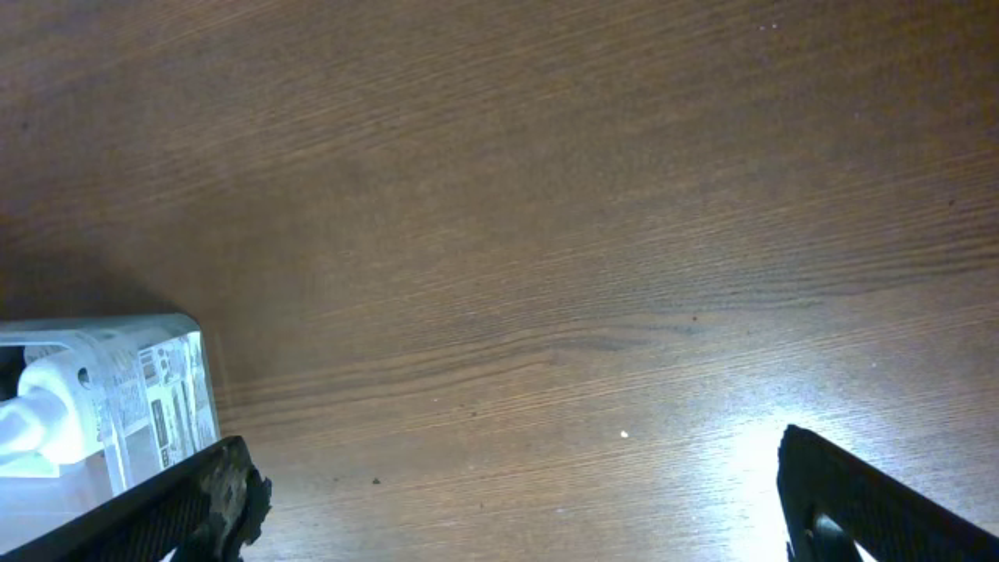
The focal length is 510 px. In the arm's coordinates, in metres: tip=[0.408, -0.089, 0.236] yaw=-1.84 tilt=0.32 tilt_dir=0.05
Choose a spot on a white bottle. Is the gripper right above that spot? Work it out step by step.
White bottle: at (50, 419)
Spot straight below the gripper: (534, 285)
Gap right in the picture ~ -0.255 m
Gap up in the picture ~ -0.064 m
Picture right, in the arm's axes = (cos(yaw), sin(yaw)) = (cos(-1.84), sin(-1.84)) = (-0.266, -0.964)
Picture up, in the arm's axes = (-sin(yaw), cos(yaw)) = (0.964, -0.266)
Move = gap right * picture right + gap up * picture up = -0.255 * (-0.266, -0.964) + (-0.064) * (0.964, -0.266) = (0.006, 0.263) m
New position = tip + move = (0.408, -0.089) + (0.006, 0.263) = (0.414, 0.174) m
Distance to move = sqrt(0.006**2 + 0.263**2) = 0.263 m
Lined up (within 0.02 m)? 0.263 >= 0.02, so no
